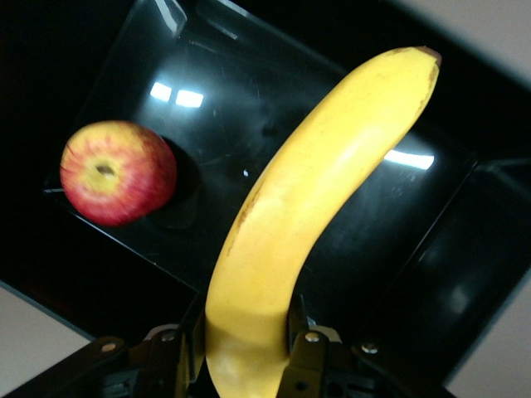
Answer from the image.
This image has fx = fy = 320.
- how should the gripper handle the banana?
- Gently, with light force to avoid bruising.
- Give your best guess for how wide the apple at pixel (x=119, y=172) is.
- 7.4 cm
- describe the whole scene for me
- A yellow banana is at the gripper's jaws, in front of a glossy black tray. A red and yellow apple is on the left side. The tray is on a pale surface and has bright light reflections on it.
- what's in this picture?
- A wrist camera view of a banana at the gripper and a red-yellow apple, with a shiny black tray beneath them.
